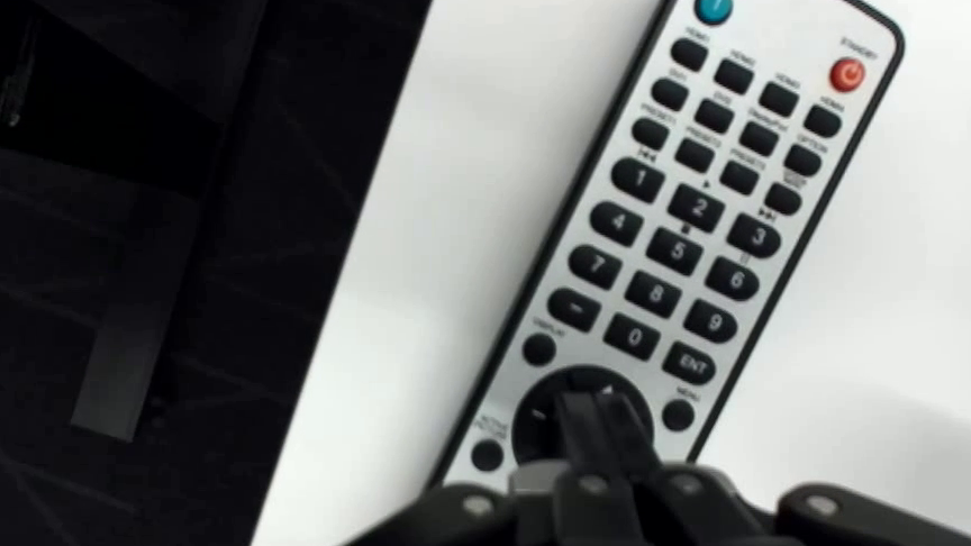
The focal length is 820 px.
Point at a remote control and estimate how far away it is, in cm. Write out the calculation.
Pixel: (763, 65)
Edges: (566, 200), (775, 301)
Size in the image = sqrt((775 - 566)^2 + (301 - 200)^2) = 232 px
True size ≈ 5.2 cm
Distance from the camera = focal length * true size / size in the image = 820 * 5.2 / 232 = 18.4 cm
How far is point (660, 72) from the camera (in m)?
0.17
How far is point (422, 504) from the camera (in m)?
0.12
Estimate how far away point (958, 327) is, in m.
0.20
